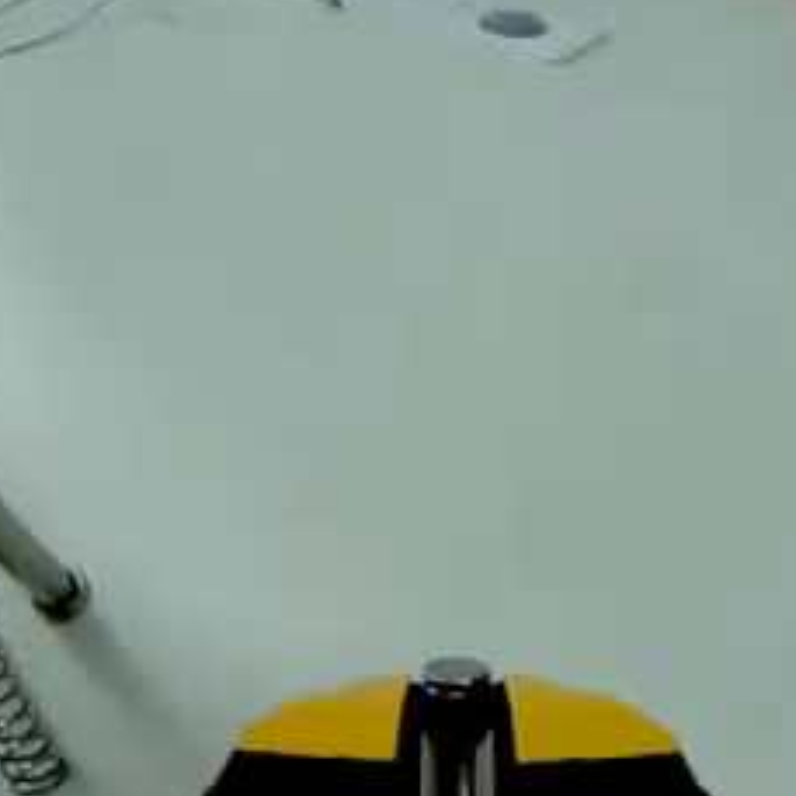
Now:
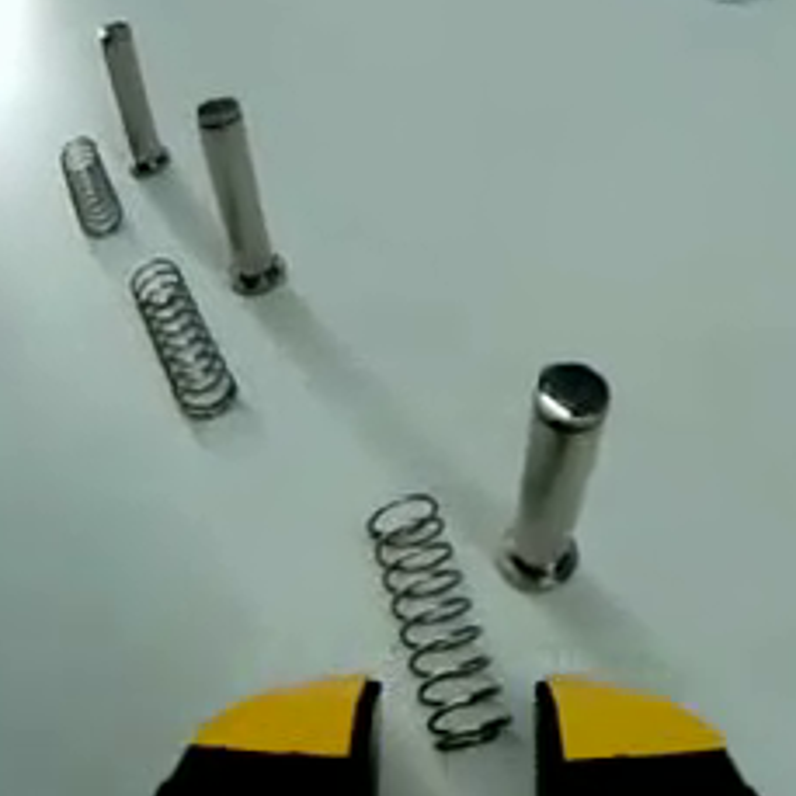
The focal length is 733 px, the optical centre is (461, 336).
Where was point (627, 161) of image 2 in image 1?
[467, 342]
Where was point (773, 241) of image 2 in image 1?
[653, 428]
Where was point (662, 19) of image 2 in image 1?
[495, 100]
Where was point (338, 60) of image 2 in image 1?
[125, 235]
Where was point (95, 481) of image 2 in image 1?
out of view
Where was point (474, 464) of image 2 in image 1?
out of view
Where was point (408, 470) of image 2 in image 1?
out of view
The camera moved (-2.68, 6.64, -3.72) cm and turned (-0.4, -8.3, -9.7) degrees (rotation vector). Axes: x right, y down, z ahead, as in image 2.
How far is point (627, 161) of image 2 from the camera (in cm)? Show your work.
Same point in image 1: (467, 342)
Lens distortion: small
Corrected for the turn = (467, 342) rotated by (0.4, 8.3, 9.7) degrees = (573, 347)
Disparity in y = 347 - 161 = 186 px
Pixels from centre = 347 - 336 = 11 px
Depth = (focal length × move down - pixels from centre × move ahead) / disparity = (733 × 6.64 - 11 × (-3.72)) / 186 = (4867.12 - (-40.92)) / 186 = 4908.04 / 186 = 26.4 cm
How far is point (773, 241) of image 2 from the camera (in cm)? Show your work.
Same point in image 1: (653, 428)
Lens distortion: too large to triangulate
Depth by eye ≈ 22.5 cm
